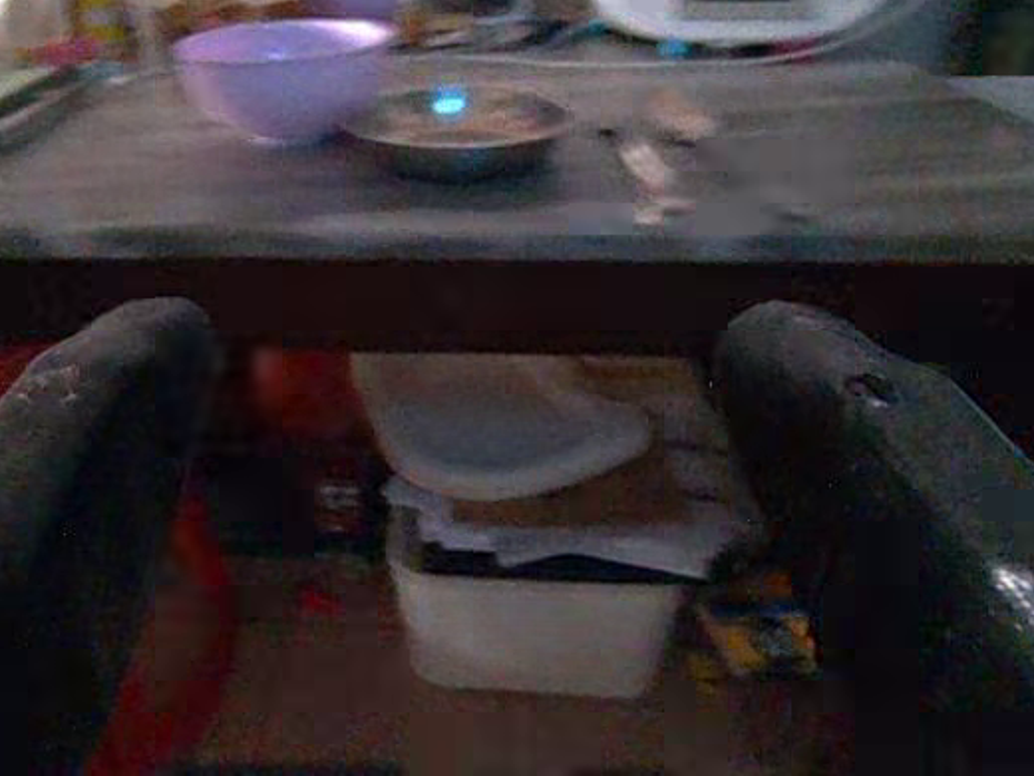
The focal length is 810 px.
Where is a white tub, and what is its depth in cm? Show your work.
Pixel: (539, 585)
Edges: (398, 592), (661, 661)
Apparent size = sqrt((661 - 398)^2 + (661 - 592)^2) = 272 px
Real size: about 28.0 cm
Distance from the camera = focal length * real size / apparent size = 810 * 28.0 / 272 = 83.4 cm
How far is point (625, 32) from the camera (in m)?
0.734
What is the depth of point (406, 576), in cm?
79.2
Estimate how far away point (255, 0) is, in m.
0.698
